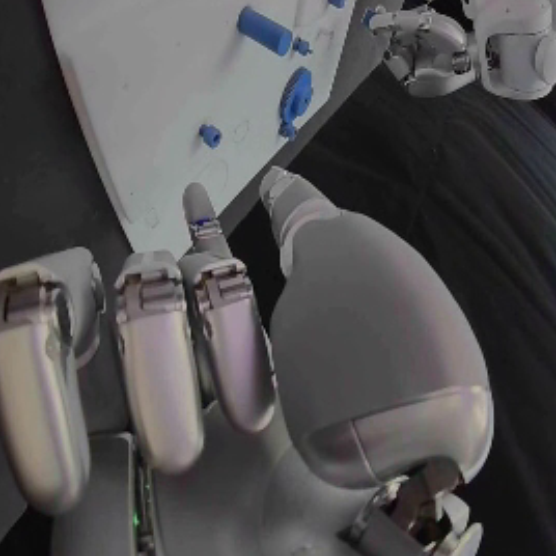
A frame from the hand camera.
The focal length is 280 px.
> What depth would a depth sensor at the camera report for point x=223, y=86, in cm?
In camera coordinates, point x=223, y=86 has a depth of 18 centimeters.
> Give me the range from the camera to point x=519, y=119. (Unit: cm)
From the lens, point x=519, y=119 is about 159 centimeters away.
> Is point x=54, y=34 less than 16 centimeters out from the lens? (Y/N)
Y
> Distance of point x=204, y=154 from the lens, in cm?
Along the camera's viewing axis, point x=204, y=154 is 22 centimeters out.
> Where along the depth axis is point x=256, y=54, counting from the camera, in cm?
Point x=256, y=54 is at a depth of 19 centimeters.
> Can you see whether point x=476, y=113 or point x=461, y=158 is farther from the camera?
When point x=476, y=113 and point x=461, y=158 are compared by camera distance, the farther is point x=476, y=113.
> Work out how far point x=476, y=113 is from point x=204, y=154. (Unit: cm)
As the crow flies, point x=476, y=113 to point x=204, y=154 is 186 centimeters.
